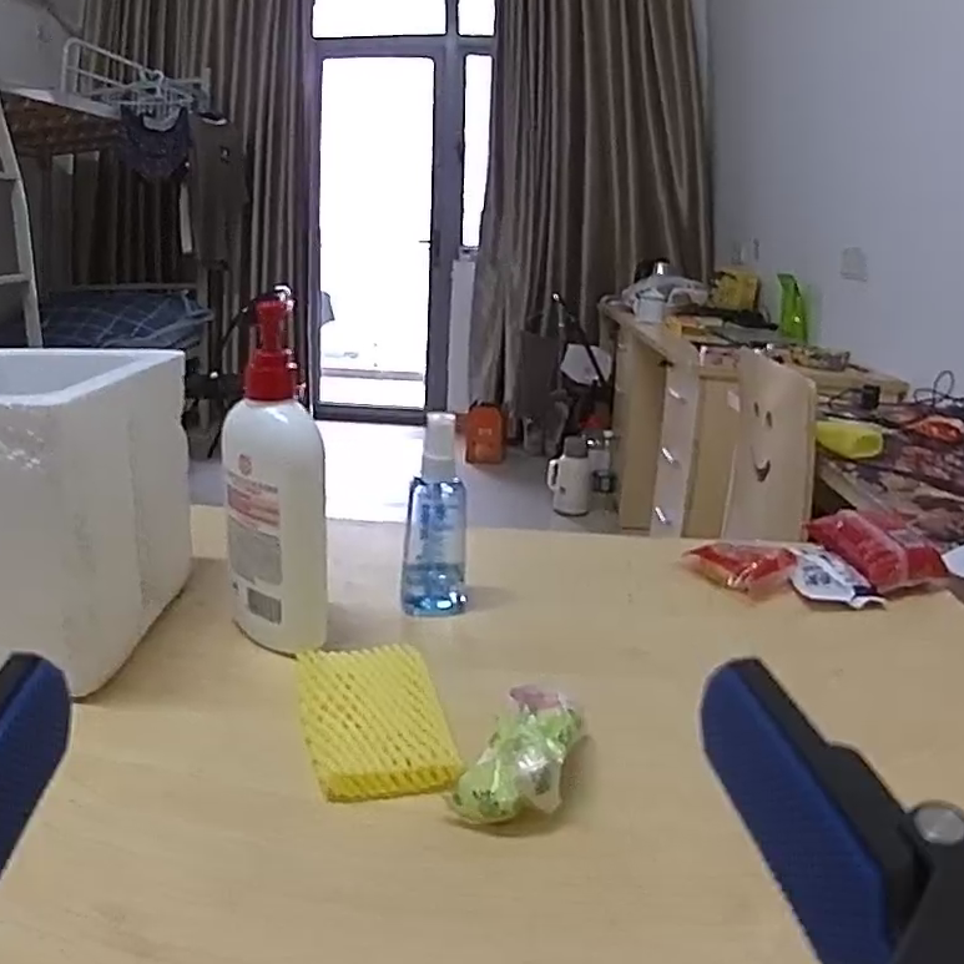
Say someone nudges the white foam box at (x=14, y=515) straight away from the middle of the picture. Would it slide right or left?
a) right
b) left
b)

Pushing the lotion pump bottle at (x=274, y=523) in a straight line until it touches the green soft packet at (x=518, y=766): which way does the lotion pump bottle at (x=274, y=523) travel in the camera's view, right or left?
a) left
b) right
b)

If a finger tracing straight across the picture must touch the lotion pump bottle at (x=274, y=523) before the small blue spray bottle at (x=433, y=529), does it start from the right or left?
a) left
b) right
a)

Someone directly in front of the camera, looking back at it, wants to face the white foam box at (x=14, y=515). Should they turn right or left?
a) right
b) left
a)

